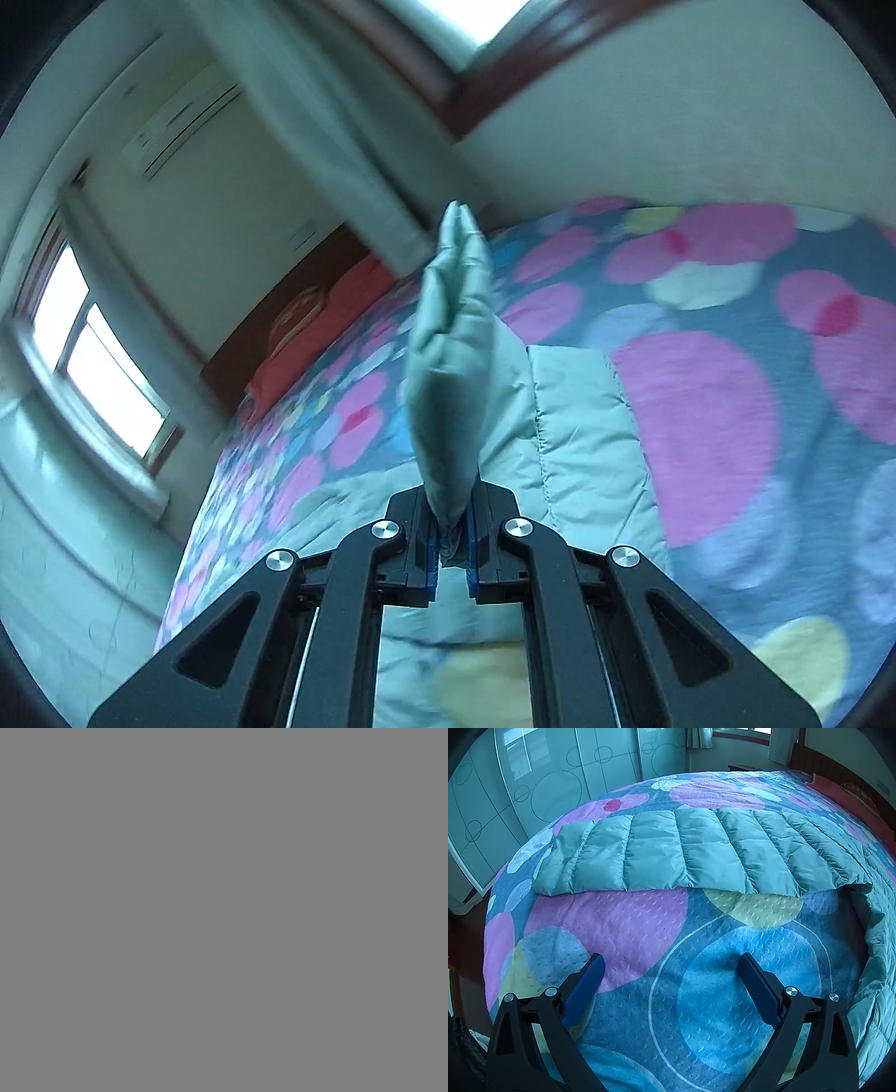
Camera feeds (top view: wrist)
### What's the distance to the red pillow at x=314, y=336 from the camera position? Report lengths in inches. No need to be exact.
53 inches

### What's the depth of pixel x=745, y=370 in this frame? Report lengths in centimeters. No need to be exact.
17 centimeters

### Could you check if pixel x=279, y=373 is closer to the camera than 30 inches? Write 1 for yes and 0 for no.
0

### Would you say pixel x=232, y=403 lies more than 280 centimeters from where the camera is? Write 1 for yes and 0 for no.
0

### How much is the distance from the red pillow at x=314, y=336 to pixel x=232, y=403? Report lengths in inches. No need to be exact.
33 inches

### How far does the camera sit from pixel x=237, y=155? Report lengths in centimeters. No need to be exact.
137 centimeters

